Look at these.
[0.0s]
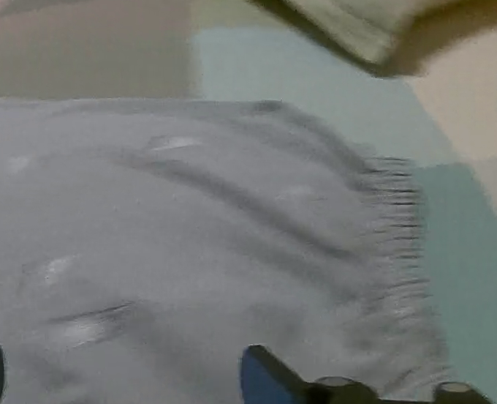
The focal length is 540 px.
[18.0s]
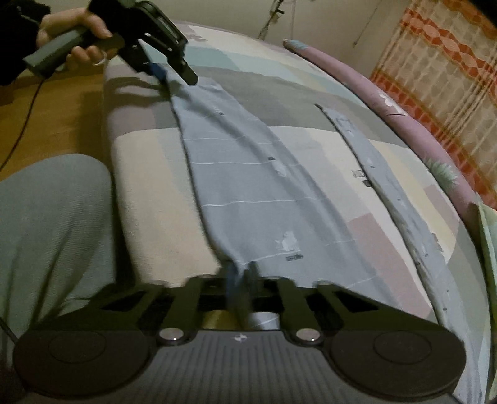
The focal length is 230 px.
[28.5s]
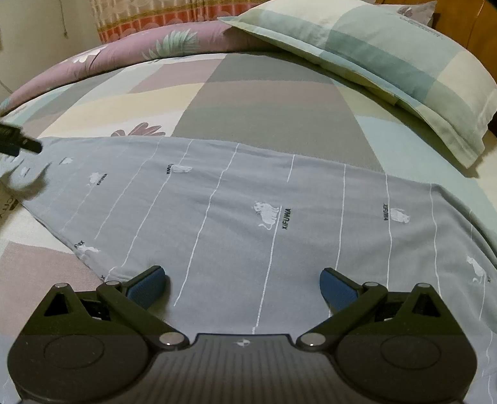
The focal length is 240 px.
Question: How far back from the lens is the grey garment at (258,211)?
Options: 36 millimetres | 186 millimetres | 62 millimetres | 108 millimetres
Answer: 186 millimetres

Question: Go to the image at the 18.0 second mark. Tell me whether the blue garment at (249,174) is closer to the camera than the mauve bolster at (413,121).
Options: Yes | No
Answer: Yes

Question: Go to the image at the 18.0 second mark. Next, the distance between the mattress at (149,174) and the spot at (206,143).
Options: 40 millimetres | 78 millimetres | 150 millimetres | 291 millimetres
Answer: 78 millimetres

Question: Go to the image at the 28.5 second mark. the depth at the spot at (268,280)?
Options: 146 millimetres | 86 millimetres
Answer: 146 millimetres

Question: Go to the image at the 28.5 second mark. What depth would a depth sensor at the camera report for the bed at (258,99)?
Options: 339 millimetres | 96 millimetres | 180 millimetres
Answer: 339 millimetres

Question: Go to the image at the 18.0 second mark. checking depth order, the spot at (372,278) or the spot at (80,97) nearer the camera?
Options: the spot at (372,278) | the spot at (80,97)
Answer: the spot at (372,278)

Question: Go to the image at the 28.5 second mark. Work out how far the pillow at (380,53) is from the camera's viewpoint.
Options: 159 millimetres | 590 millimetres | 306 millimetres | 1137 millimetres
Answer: 306 millimetres

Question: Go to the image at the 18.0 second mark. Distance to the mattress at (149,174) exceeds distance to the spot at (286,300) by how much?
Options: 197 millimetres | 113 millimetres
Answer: 113 millimetres

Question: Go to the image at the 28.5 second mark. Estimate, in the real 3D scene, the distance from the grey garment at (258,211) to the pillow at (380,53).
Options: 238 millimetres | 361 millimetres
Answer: 361 millimetres

